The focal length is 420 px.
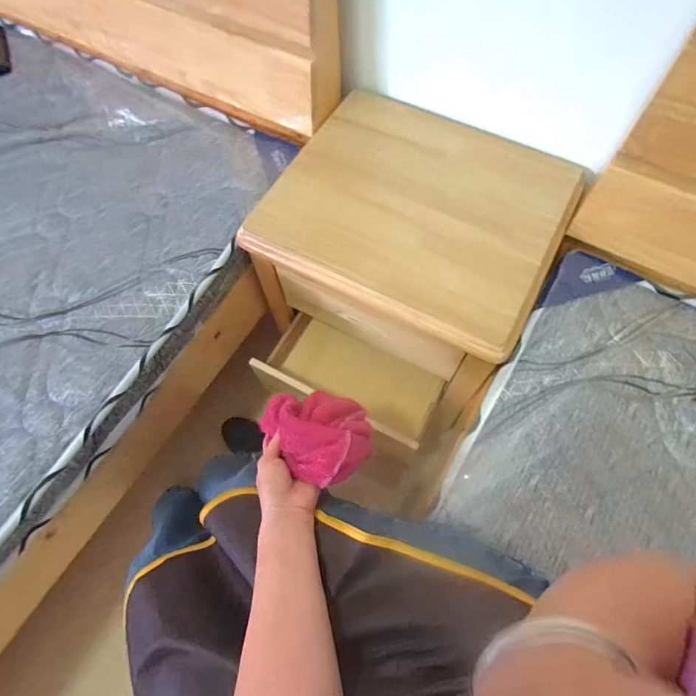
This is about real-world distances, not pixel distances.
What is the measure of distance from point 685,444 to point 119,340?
79.3cm

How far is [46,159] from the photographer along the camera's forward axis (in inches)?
30.71

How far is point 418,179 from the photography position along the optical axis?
67.1 cm

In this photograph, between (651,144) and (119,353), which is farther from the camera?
(119,353)

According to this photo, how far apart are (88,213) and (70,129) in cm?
20.1

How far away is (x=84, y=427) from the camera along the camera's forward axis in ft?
1.858

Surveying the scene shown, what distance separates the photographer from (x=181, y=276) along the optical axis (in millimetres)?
667

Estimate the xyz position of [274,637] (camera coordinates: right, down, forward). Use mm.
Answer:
(-60, 239, 335)

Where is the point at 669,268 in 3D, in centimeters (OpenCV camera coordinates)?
(47.1, -11.5, 60.8)

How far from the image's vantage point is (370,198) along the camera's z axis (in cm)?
67.4

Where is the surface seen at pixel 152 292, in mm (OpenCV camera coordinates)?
(-301, -84, 653)

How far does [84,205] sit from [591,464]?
0.891 m

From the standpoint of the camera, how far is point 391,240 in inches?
25.10

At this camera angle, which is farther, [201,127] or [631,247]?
[201,127]

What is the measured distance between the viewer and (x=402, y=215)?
654 mm

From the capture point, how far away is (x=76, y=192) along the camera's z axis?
75.2 centimetres

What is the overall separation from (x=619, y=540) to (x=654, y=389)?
0.211 metres

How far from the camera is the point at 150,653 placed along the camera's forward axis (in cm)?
39.1

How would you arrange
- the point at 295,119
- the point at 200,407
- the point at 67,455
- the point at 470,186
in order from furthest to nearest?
the point at 200,407 > the point at 295,119 > the point at 470,186 > the point at 67,455

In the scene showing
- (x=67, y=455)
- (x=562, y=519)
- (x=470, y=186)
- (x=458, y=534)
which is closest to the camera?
(x=458, y=534)

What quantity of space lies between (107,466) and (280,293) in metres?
0.407

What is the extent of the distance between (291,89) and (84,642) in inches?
47.62

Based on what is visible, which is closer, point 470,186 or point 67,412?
point 67,412
